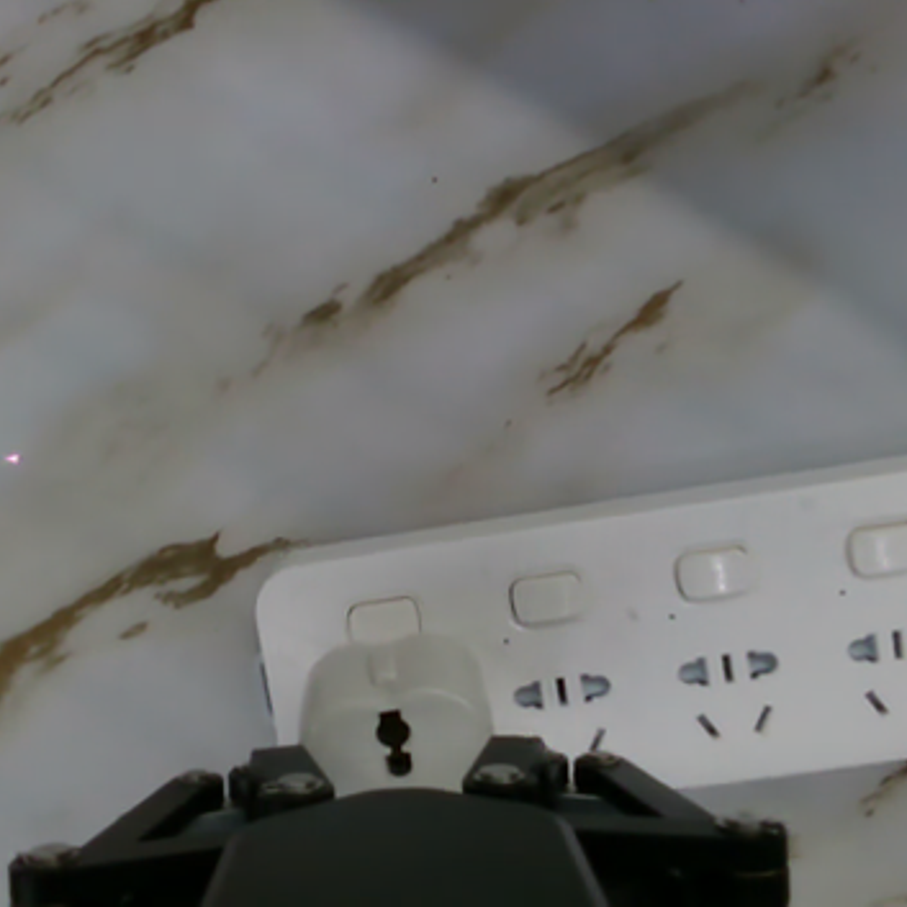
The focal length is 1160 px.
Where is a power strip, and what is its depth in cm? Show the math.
Pixel: (826, 620)
Opposite edges: (660, 498), (703, 785)
Size in the image = √((703 − 660)² + (785 − 498)²) = 290 px
Physical size ≈ 7.4 cm
Distance from the camera = focal length × physical size ÷ size in the image = 1160 × 7.4 ÷ 290 = 29.6 cm
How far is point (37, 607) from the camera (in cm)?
33.0
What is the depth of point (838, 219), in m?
0.309
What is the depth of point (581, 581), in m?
0.295
